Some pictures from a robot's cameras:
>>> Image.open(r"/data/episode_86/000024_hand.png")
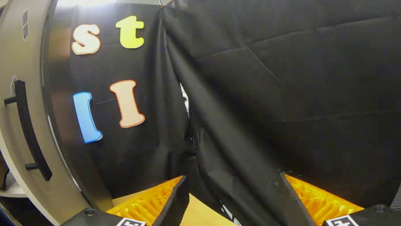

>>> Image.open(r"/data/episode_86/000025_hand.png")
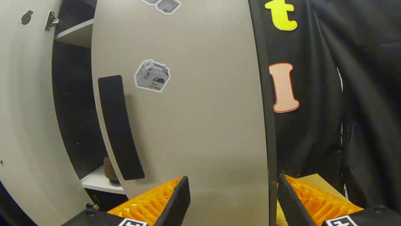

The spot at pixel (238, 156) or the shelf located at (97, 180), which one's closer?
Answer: spot at pixel (238, 156)
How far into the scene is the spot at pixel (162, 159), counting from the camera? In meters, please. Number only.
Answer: 0.29
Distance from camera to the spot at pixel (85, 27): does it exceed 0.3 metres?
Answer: Yes
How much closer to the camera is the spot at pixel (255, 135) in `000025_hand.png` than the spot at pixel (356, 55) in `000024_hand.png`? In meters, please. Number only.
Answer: 0.08
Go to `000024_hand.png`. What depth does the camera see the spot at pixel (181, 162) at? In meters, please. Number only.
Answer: 1.14
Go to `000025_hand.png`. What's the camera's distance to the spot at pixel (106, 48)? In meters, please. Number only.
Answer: 0.25
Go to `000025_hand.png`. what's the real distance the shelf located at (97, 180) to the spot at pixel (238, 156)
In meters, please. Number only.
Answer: 0.41
